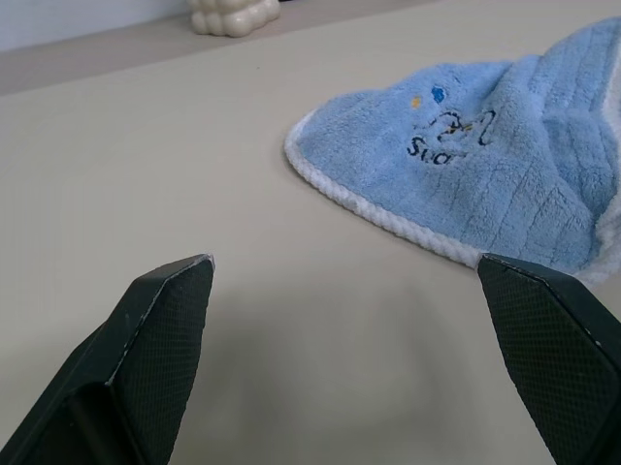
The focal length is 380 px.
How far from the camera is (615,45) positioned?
0.18 metres

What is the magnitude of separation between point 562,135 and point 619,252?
0.188ft

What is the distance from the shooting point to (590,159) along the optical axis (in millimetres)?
157

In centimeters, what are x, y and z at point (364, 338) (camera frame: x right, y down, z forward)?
(1.9, 3.6, 13.2)

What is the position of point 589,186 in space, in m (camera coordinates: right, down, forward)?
(0.114, -0.020, 0.154)

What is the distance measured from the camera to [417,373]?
0.385ft

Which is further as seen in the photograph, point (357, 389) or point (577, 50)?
point (577, 50)

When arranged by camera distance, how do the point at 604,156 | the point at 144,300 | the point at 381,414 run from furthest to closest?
the point at 604,156
the point at 381,414
the point at 144,300

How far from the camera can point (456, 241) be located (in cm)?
16.0

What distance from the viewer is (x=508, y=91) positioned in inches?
7.73

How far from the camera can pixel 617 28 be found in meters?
0.19

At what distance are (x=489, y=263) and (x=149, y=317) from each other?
3.15 inches

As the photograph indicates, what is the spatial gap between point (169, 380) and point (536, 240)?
144 mm

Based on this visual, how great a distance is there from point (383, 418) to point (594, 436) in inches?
2.21

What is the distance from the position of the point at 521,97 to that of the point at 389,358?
15.1cm

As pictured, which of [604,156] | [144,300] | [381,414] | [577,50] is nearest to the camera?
[144,300]

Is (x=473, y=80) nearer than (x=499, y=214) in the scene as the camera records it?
No

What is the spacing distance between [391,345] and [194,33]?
0.49 m

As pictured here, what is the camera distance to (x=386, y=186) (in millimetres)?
191

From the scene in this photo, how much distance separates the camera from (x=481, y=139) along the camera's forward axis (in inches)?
7.55

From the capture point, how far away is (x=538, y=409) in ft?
0.24

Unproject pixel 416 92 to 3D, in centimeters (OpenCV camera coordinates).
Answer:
(6.0, -8.0, 21.4)

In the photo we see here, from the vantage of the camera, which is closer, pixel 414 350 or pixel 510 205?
pixel 414 350
